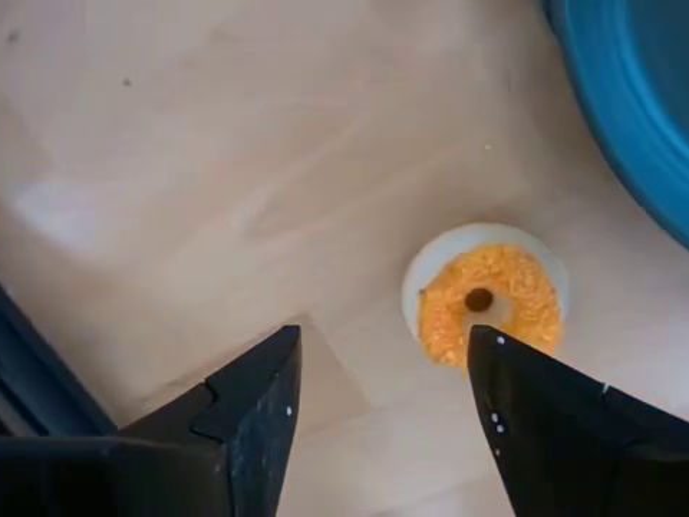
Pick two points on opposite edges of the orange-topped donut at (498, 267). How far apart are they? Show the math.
Physical size: about 4.0 cm
Opposite edges: (417, 315), (556, 292)
Size in the image = sqrt((556 - 417)^2 + (315 - 292)^2) = 141 px
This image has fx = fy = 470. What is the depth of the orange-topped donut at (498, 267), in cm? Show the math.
Depth = focal length * physical size / size in the image = 470 * 4.0 / 141 = 13.3 cm
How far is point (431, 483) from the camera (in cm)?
19.3
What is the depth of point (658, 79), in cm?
11.7
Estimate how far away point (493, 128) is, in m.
0.140
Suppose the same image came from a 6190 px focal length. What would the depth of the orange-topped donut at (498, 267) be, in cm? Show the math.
Depth = focal length * physical size / size in the image = 6190 * 4.0 / 141 = 175.6 cm
